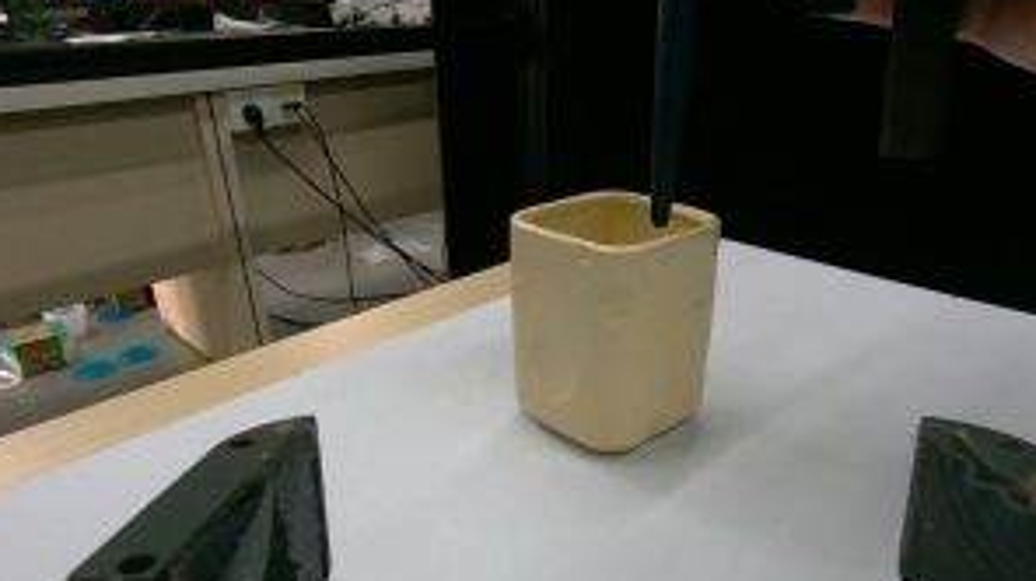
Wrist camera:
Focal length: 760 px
What length does the cup seen at (610, 274) have?
A: 13.8 cm
B: 3.5 cm
C: 5.5 cm
D: 8.8 cm
Answer: A
Looking at the cup seen at (610, 274), how wide is it?
A: 32.3 cm
B: 59.2 cm
C: 17.6 cm
D: 9.6 cm
Answer: D
What's the range from the camera to the cup seen at (610, 274)?
A: 15.5 cm
B: 33.3 cm
C: 7.3 cm
D: 3.4 cm
Answer: B
